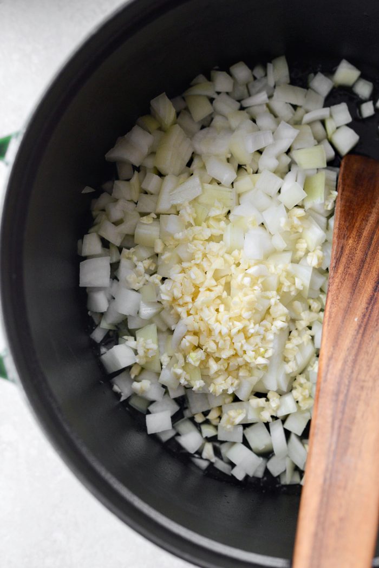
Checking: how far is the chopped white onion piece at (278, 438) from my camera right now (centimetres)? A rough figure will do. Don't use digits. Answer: thirty centimetres
